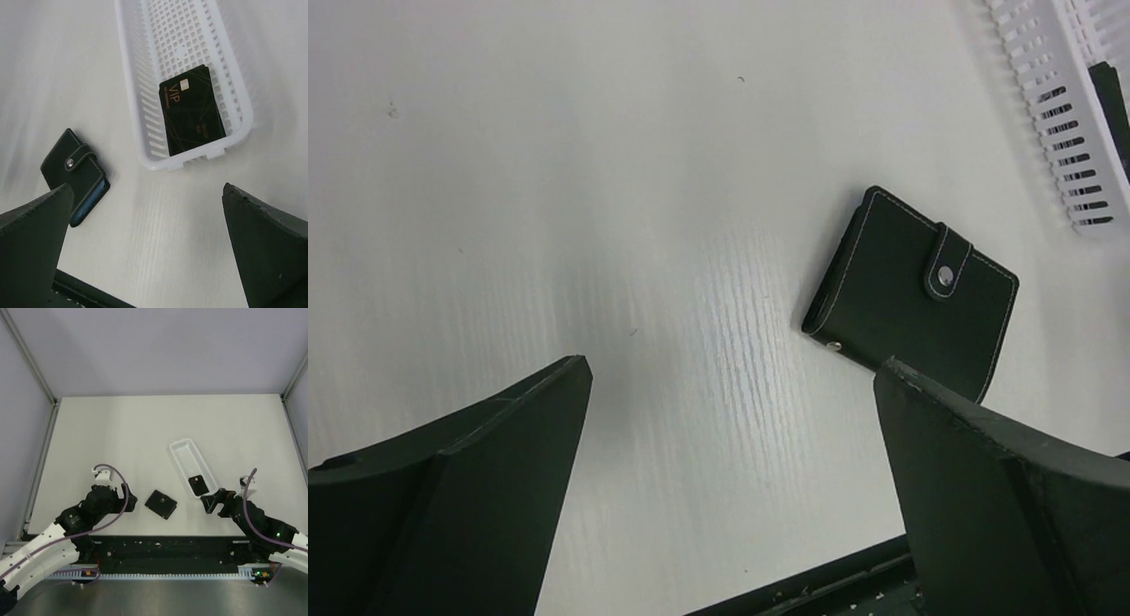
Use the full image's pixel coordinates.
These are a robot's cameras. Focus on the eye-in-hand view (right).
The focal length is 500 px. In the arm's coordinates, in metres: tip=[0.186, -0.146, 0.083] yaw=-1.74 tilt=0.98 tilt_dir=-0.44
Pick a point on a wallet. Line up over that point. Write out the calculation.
Wallet: pixel (912, 293)
Going straight down, the gripper lands at: (669, 362)
Offset right in the picture: about 0.113 m
Offset up in the picture: about 0.031 m
Picture right, in the arm's axes = (cos(yaw), sin(yaw)) = (cos(-1.74), sin(-1.74)) = (-0.168, -0.986)
Picture up, in the arm's axes = (-sin(yaw), cos(yaw)) = (0.986, -0.168)
Move = offset right * picture right + offset up * picture up = 0.113 * (-0.168, -0.986) + 0.031 * (0.986, -0.168) = (0.012, -0.117) m
New position = tip + move = (0.186, -0.146) + (0.012, -0.117) = (0.198, -0.263) m
Length of the move = sqrt(0.012^2 + (-0.117)^2) = 0.118 m
Lined up to begin with (within 0.02 m)? 0.118 >= 0.02, so no
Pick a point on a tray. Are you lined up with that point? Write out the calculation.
Tray: pixel (1066, 117)
Going straight down, the gripper lands at: (669, 362)
Offset right in the picture: about 0.213 m
Offset up in the picture: about 0.129 m
Picture right, in the arm's axes = (cos(yaw), sin(yaw)) = (cos(-1.74), sin(-1.74)) = (-0.168, -0.986)
Picture up, in the arm's axes = (-sin(yaw), cos(yaw)) = (0.986, -0.168)
Move = offset right * picture right + offset up * picture up = 0.213 * (-0.168, -0.986) + 0.129 * (0.986, -0.168) = (0.091, -0.232) m
New position = tip + move = (0.186, -0.146) + (0.091, -0.232) = (0.277, -0.378) m
Length of the move = sqrt(0.091^2 + (-0.232)^2) = 0.249 m
Lined up (within 0.02 m)? 0.249 >= 0.02, so no
